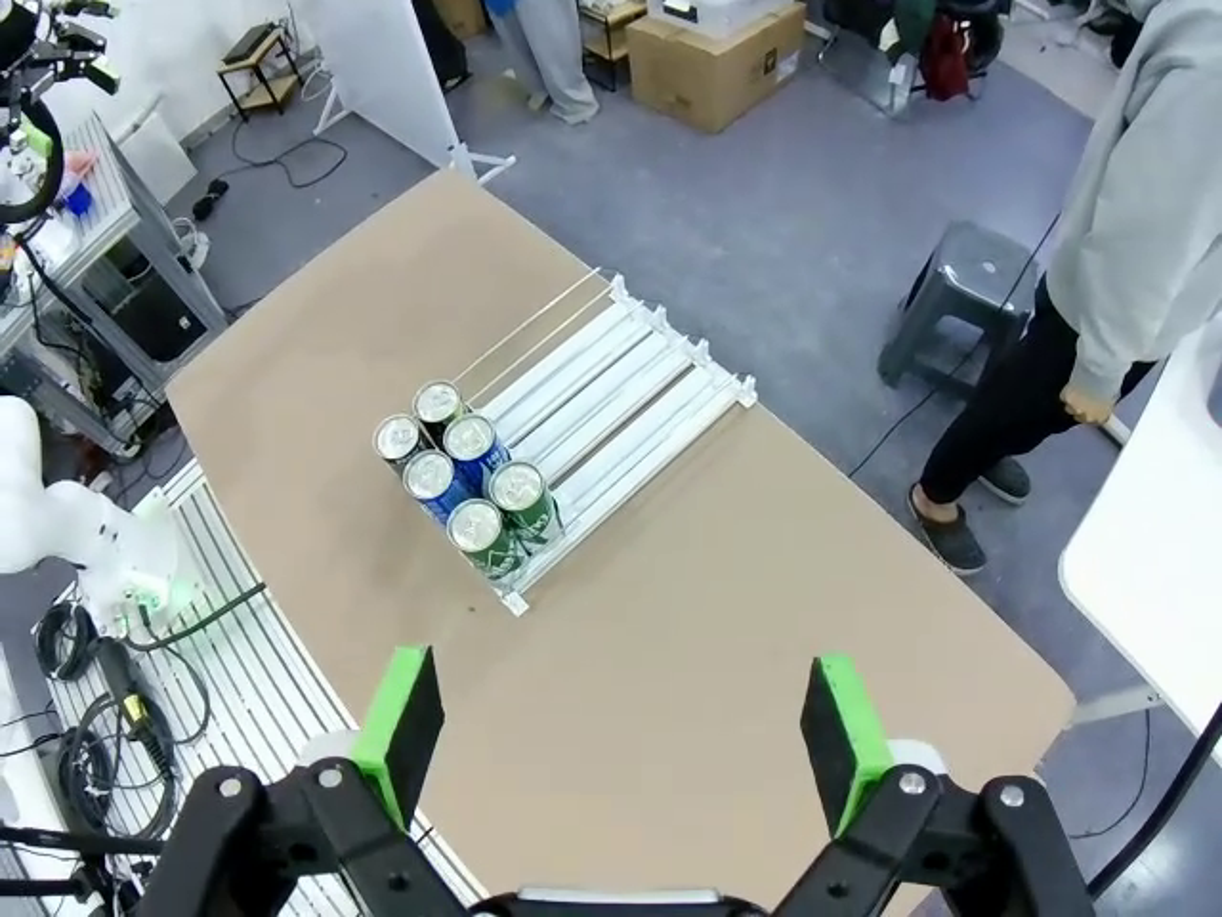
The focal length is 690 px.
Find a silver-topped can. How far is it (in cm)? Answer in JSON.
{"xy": [478, 530], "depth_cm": 62.5}
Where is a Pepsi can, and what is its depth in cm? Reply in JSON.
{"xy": [430, 478], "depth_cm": 65.1}
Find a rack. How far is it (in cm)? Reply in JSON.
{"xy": [613, 405], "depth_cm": 81.9}
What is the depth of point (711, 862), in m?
0.609
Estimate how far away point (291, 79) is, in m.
2.664
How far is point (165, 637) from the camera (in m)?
0.895
